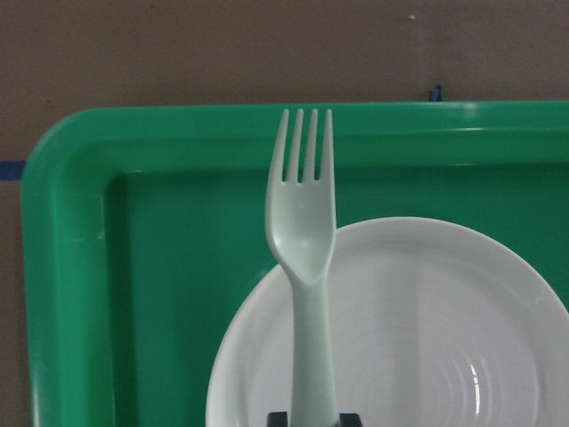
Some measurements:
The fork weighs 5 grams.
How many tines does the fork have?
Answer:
Four tines
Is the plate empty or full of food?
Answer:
Empty of food
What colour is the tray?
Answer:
The tray is green.
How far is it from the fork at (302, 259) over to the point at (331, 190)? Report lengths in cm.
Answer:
3 centimetres
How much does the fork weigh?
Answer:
The fork weighs 5 grams.
